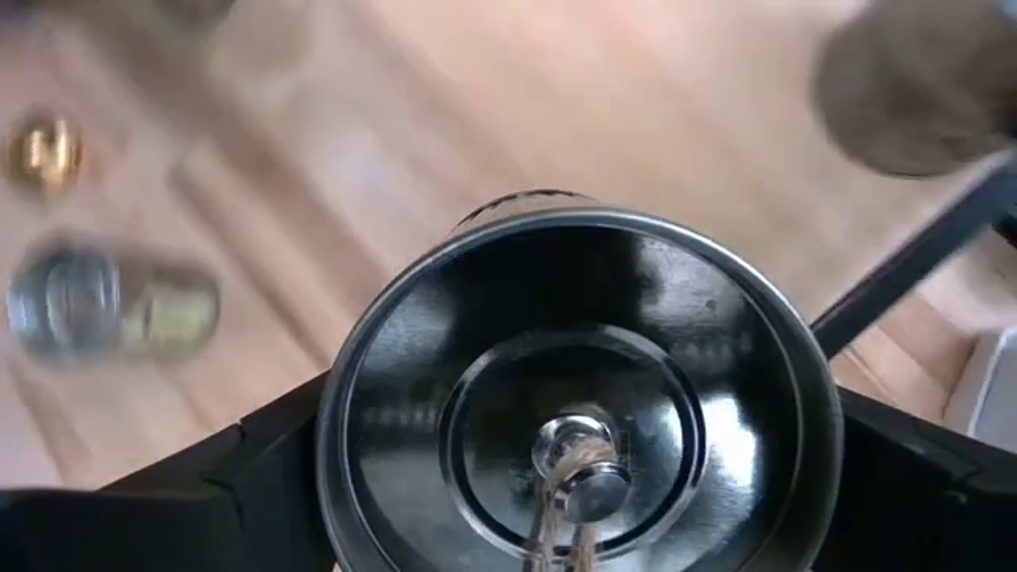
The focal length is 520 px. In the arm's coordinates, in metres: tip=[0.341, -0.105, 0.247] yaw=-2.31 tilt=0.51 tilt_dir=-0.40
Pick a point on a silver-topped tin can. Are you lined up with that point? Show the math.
Silver-topped tin can: pixel (580, 396)
Spot straight below the gripper: (568, 374)
Gap right in the picture: about 0.004 m
Gap up in the picture: about -0.003 m
Picture right, in the arm's axes = (cos(yaw), sin(yaw)) = (cos(-2.31), sin(-2.31)) = (-0.674, -0.739)
Picture up, in the arm's axes = (-sin(yaw), cos(yaw)) = (0.739, -0.674)
Move = gap right * picture right + gap up * picture up = 0.004 * (-0.674, -0.739) + (-0.003) * (0.739, -0.674) = (-0.005, -0.001) m
New position = tip + move = (0.341, -0.105) + (-0.005, -0.001) = (0.336, -0.106) m
Length of the move = sqrt((-0.005)^2 + (-0.001)^2) = 0.005 m
Lined up (within 0.02 m)? 0.005 < 0.02, so yes
